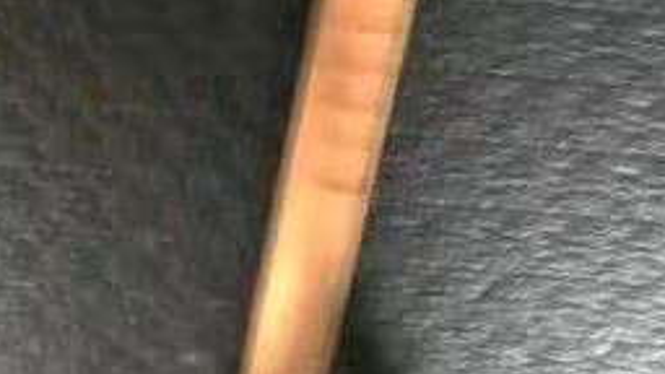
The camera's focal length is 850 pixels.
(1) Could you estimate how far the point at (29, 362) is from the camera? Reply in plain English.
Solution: The depth of the point at (29, 362) is 9.0 cm.
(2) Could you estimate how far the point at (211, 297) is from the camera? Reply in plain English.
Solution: The depth of the point at (211, 297) is 8.8 cm.
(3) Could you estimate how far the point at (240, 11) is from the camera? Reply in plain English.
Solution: The depth of the point at (240, 11) is 7.9 cm.
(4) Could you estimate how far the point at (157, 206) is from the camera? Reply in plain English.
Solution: The depth of the point at (157, 206) is 8.5 cm.
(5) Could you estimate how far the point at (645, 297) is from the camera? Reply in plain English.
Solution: The depth of the point at (645, 297) is 8.8 cm.
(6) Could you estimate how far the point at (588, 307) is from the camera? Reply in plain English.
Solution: The depth of the point at (588, 307) is 8.8 cm.
